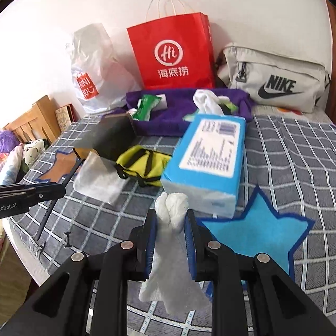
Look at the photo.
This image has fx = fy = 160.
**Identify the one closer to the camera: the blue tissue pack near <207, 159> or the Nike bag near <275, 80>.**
The blue tissue pack is closer to the camera.

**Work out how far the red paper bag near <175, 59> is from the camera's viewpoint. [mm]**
The camera is 387 mm from the red paper bag near <175, 59>.

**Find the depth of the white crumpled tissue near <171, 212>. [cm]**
I'd estimate 11.5 cm.

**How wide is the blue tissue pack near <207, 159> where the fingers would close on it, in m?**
0.087 m, roughly.

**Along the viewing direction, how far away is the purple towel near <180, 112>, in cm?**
39.9 cm.

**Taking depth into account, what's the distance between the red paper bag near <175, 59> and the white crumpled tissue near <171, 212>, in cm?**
Close to 44.8 cm.

